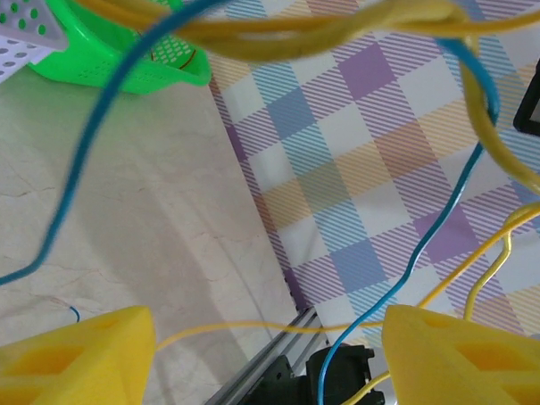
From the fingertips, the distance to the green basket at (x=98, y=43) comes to 0.30 m.
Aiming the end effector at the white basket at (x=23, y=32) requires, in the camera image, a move up.
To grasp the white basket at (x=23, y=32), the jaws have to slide left.
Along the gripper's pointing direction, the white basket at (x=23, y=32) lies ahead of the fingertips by 0.20 m.
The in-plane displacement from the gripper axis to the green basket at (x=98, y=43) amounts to 0.14 m to the left and 0.06 m up.
